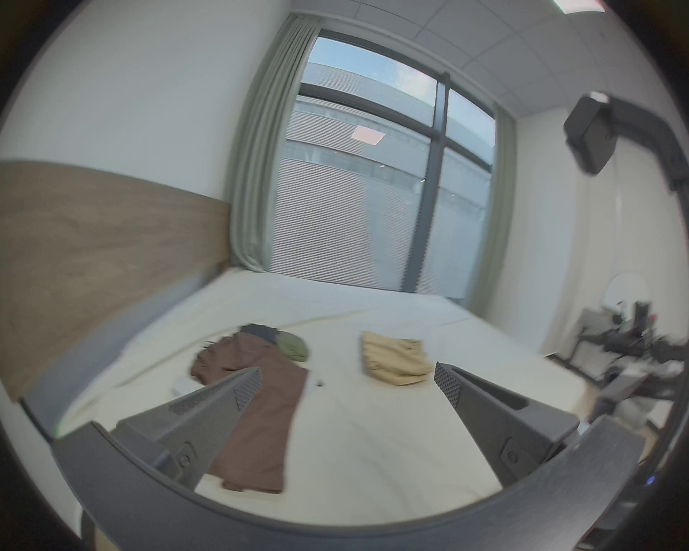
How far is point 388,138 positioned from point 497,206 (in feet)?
4.443

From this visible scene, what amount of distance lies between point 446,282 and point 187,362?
2.104 m

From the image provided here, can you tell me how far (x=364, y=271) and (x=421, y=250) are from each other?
57.3 centimetres

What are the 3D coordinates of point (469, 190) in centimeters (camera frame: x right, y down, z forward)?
(136.5, -92.9, 167.6)

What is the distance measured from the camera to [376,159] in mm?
1471

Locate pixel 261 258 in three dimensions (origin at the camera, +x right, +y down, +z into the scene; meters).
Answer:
(-0.620, -0.136, 1.322)

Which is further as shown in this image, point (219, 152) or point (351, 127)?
point (351, 127)

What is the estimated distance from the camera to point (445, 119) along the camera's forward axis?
1363 mm

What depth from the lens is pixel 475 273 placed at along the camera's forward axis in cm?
171.7

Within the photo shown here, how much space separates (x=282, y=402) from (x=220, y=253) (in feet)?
3.483

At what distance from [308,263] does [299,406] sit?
1262 millimetres

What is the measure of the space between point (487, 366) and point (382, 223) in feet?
4.433

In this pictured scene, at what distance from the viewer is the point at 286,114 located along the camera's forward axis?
3.446 ft

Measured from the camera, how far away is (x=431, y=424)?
371mm

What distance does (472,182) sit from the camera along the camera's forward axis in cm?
166.5

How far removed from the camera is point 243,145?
3.349 ft

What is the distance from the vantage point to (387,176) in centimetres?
153.5

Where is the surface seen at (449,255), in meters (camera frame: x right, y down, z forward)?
(1.088, -0.218, 1.765)

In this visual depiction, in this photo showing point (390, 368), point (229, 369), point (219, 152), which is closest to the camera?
point (229, 369)

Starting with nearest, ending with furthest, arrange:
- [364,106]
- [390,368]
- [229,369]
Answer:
1. [229,369]
2. [390,368]
3. [364,106]

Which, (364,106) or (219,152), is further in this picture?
(364,106)

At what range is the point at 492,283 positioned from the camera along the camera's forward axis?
1773 millimetres

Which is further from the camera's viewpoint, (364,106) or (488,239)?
(488,239)
